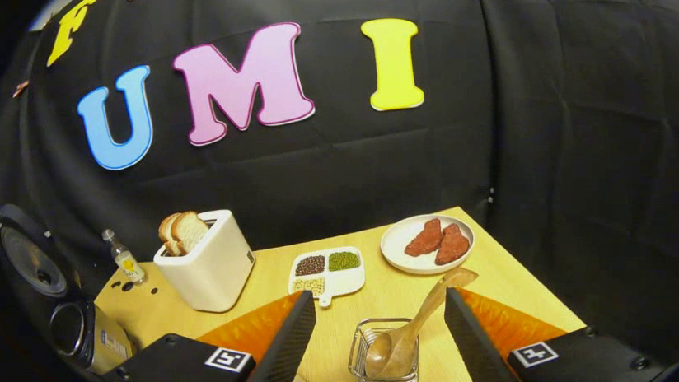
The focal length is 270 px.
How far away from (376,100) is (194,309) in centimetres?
75.1

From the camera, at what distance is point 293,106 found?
0.660m

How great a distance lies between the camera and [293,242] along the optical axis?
800 millimetres

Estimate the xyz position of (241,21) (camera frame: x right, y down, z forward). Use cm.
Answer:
(-28.6, -50.3, 54.0)

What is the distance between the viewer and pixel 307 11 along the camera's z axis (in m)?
0.567

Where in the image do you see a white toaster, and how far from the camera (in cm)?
(205,261), 42.6 cm

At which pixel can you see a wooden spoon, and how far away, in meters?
(416, 328), 0.253 meters

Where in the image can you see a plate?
(428, 245)

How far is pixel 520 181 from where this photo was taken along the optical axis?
2.505ft

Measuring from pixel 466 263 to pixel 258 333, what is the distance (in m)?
0.458

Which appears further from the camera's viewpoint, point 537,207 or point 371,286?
point 537,207

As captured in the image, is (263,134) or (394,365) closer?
(394,365)

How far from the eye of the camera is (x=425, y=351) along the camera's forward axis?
0.970 ft

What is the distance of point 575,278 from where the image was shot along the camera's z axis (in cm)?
57.1

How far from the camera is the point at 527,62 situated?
587 millimetres

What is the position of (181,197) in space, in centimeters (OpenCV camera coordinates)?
(-46.5, 2.9, 67.9)

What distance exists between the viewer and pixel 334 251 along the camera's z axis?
0.586 metres

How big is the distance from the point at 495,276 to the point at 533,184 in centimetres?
52.5

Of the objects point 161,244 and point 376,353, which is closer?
point 376,353

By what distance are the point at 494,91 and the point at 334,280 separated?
0.860 meters
